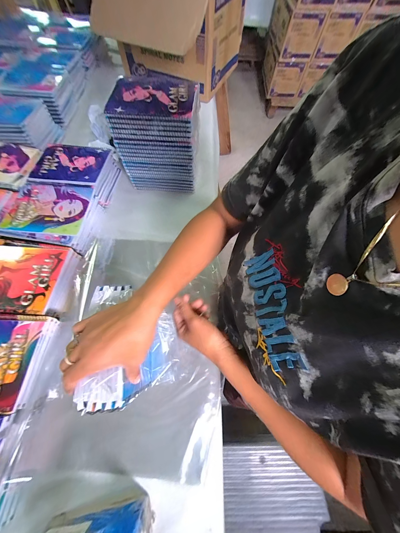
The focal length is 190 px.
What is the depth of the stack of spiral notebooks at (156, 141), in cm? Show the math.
Edges: (153, 75), (153, 190)
Actual span ≈ 32.4 cm
Span in pixels = 190 - 75 = 115 px
Depth = focal length * actual span / span in pixels = 190 * 32.4 / 115 = 53.5 cm
